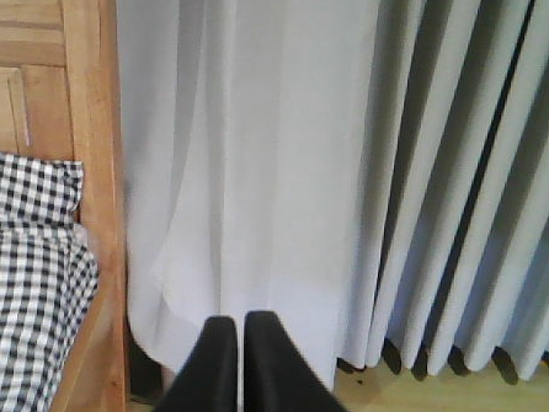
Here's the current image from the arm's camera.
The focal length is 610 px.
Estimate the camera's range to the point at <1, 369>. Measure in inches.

25.5

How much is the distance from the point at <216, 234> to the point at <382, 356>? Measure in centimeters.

64.4

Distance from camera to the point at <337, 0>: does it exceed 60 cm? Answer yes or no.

yes

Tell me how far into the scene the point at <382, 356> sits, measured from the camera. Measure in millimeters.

1475

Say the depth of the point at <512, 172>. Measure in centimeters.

123.7

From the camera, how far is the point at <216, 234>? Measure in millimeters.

1035

